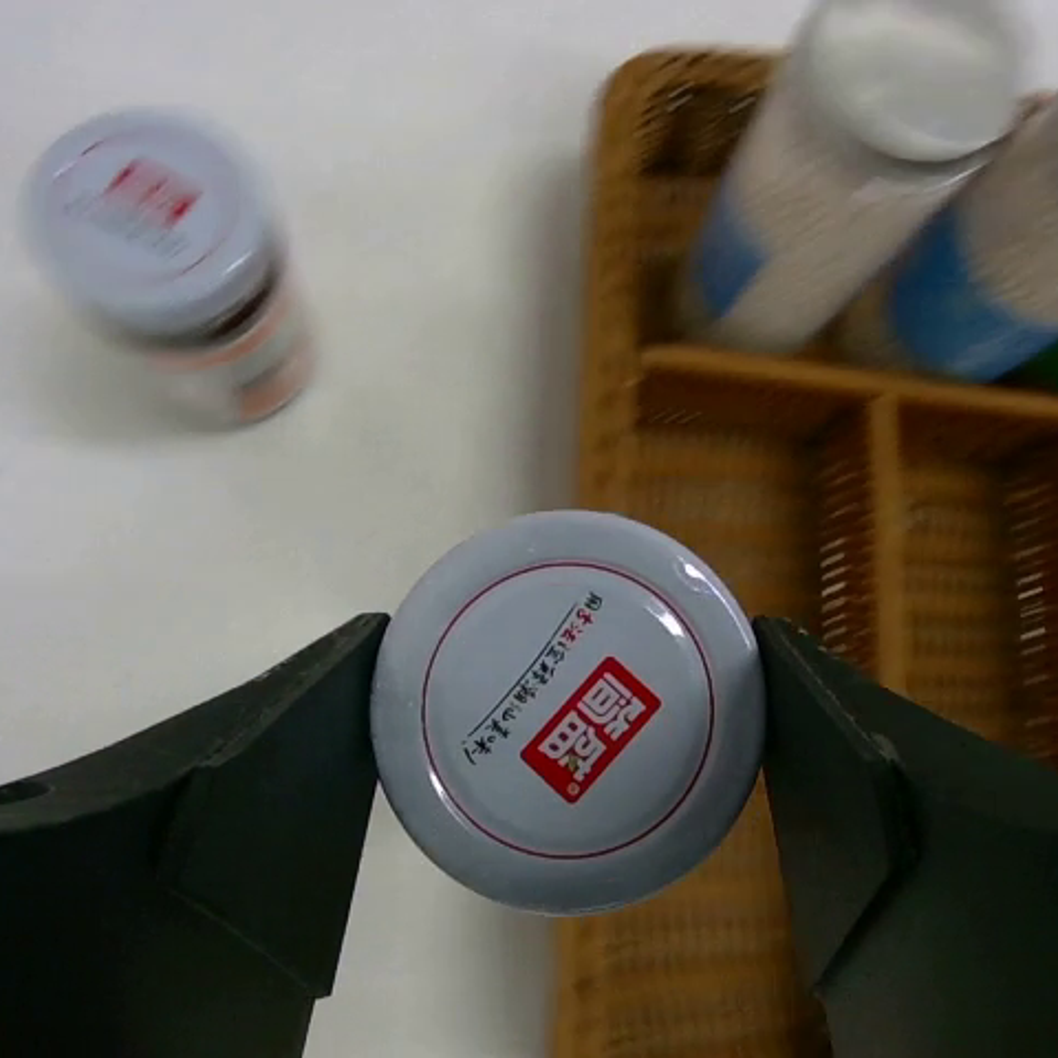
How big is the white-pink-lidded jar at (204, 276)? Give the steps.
Actual size ≈ 10.6 cm
Edge pixels: (64, 136), (309, 381)
Apparent size = √((309 - 64)² + (381 - 136)²) = 346 px
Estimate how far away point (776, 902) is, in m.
0.31
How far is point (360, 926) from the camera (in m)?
0.29
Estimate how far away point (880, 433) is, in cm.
29.7
